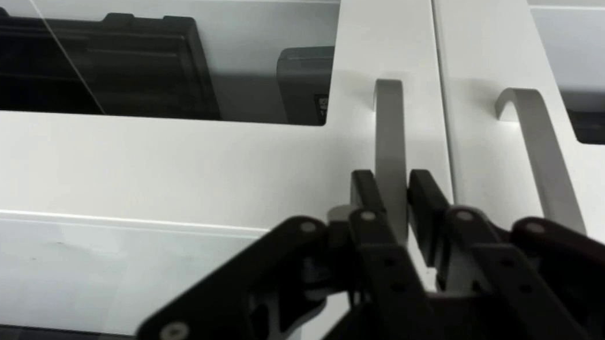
point (x=433, y=242) or point (x=530, y=159) nearer camera:
Point (x=433, y=242)
point (x=54, y=109) depth:
48.1 centimetres
point (x=32, y=246) distance to camera:
25.8 centimetres
far object point (x=407, y=196) vs point (x=223, y=211):
Point (x=223, y=211)
depth of point (x=581, y=227):
16.0 centimetres
Distance (point (x=433, y=242), point (x=530, y=159)):
7.6 centimetres
Euclidean distance point (x=581, y=227) to point (x=54, y=109):
50.9 centimetres
